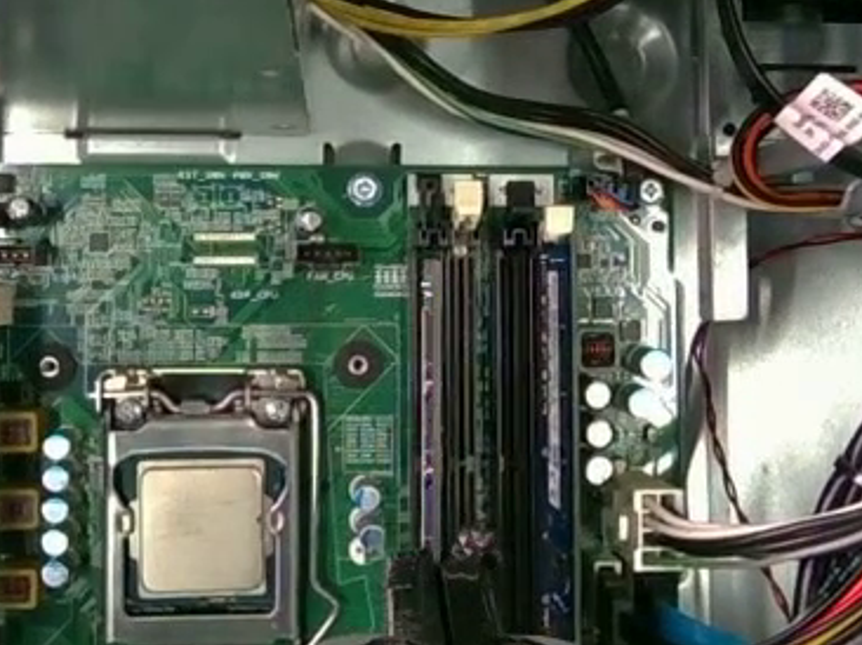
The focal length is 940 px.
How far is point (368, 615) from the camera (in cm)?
22.8
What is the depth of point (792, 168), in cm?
21.0
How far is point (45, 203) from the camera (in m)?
0.230
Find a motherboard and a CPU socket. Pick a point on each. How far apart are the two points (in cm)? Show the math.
Motherboard: pixel (67, 434), depth ≈ 22.6 cm
CPU socket: pixel (208, 476), depth ≈ 22.3 cm
Offset in the image plane ≈ 3.6 cm
Depth offset = 22.6 - 22.3 = 0.3 cm
Distance = √(offset in the image plane² + depth offset²) = √(3.6² + 0.3²) = 3.6 cm
